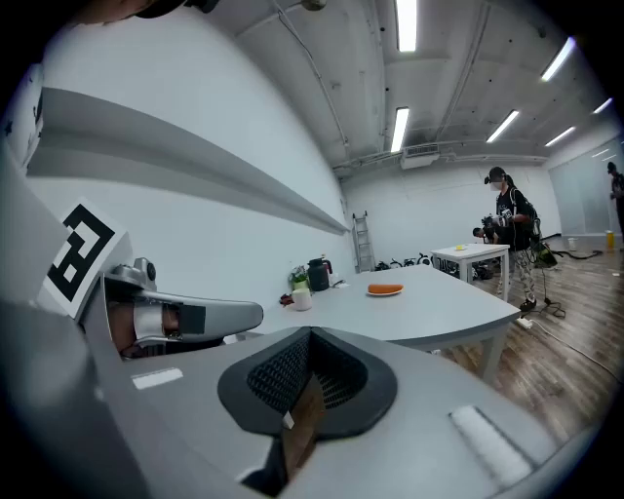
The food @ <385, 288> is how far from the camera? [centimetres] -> 63.1 centimetres
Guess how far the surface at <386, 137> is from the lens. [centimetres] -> 260.8 centimetres
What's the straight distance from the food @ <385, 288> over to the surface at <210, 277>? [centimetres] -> 74.6 centimetres
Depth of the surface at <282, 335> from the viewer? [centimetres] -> 9.1 centimetres
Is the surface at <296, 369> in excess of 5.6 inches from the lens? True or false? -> false
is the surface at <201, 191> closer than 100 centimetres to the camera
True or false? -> true
